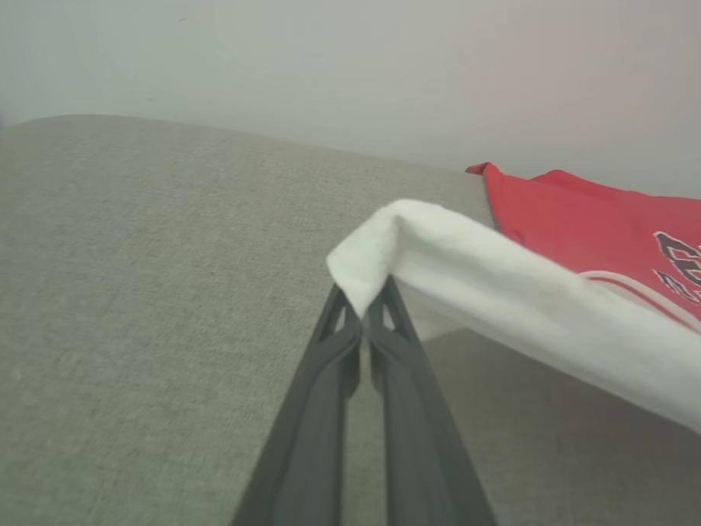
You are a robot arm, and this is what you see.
> i need the depth for the point at (552, 249)
No need to be exact.
27cm
> the depth at the point at (281, 246)? No need to be exact.
24cm
> How far is the point at (586, 241) away from the point at (152, 515)? No need to be exact.
32cm
> How far away does the point at (296, 23) sit from the point where this was shot? No need to be exact.
44cm
> The point at (196, 122) and the point at (501, 466): distance? No need to be exact.
57cm
> Out of the point at (196, 122) and the point at (152, 515), which one is the farther away?
the point at (196, 122)
> How much is the distance from the point at (281, 246) to the point at (296, 23)? No need to be exact.
34cm
> how much behind the point at (501, 466) is the point at (586, 241)
No need to be exact.
13cm
